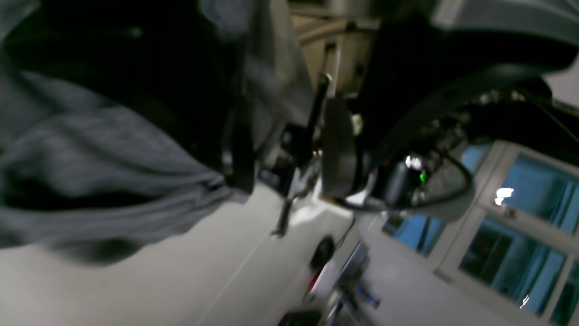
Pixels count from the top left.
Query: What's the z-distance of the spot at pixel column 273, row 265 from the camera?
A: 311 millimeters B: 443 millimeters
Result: B: 443 millimeters
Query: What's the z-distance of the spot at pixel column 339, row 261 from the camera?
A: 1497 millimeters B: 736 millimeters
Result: B: 736 millimeters
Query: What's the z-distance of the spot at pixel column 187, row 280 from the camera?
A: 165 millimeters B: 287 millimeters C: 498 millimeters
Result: B: 287 millimeters
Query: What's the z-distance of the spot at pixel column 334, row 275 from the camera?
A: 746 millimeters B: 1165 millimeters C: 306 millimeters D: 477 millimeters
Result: A: 746 millimeters
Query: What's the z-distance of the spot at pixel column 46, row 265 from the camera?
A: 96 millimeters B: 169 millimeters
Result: B: 169 millimeters
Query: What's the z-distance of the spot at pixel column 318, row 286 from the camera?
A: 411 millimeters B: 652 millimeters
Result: B: 652 millimeters
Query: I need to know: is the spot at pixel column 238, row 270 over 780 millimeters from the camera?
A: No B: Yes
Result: A: No
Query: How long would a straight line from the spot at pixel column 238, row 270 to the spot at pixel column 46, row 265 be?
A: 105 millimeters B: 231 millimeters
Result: B: 231 millimeters
